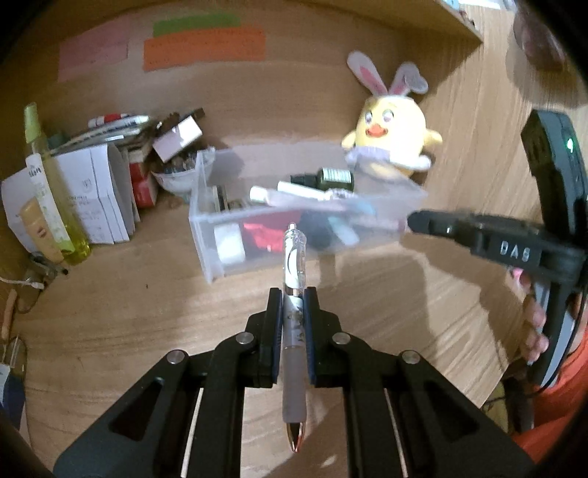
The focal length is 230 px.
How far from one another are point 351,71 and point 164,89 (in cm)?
36.2

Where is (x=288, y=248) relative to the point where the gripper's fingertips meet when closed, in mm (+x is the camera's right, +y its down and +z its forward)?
(-3, -28, 14)

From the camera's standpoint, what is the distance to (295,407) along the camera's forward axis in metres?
0.079

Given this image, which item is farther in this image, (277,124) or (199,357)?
(277,124)

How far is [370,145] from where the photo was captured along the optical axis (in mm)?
375

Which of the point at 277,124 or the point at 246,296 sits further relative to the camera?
the point at 277,124

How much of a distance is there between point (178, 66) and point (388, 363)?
43.4 centimetres

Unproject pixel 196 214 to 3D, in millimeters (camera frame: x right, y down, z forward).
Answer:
(-75, -18, 162)

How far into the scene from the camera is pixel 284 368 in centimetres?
9.4

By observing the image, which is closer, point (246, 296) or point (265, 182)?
point (246, 296)

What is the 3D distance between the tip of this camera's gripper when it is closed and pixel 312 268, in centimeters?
10.8

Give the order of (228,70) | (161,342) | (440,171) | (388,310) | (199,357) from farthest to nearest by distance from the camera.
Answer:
1. (440,171)
2. (228,70)
3. (388,310)
4. (161,342)
5. (199,357)

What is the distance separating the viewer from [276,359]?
7.3cm

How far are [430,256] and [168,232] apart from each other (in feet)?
1.135

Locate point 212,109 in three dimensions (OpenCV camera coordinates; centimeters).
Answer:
(-14.1, -22.2, 32.7)

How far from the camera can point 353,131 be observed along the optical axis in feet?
1.473

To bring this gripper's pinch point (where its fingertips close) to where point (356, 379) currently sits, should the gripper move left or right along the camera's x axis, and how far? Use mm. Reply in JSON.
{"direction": "right", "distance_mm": 19}

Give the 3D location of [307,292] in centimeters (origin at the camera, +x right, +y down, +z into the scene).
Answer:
(0.7, 2.8, 11.4)

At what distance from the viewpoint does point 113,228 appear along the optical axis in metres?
0.221

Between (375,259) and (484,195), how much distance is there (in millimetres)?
277

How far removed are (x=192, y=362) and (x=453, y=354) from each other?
21.9cm

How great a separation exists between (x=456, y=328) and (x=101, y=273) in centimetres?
40.4

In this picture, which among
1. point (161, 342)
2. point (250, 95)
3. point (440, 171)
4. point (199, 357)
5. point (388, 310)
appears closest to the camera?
point (199, 357)

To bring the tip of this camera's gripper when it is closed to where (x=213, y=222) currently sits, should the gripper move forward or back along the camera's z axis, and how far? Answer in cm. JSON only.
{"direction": "forward", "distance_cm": 3.7}

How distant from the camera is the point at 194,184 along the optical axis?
0.200 meters

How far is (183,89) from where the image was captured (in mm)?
283

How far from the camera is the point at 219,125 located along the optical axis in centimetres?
35.2
